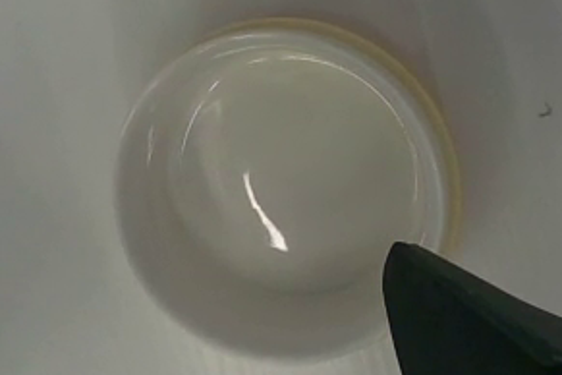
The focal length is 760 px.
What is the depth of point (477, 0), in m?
0.260
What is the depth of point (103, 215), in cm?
32.5
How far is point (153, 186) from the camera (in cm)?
28.8
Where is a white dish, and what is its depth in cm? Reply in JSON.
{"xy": [282, 153], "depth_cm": 28.8}
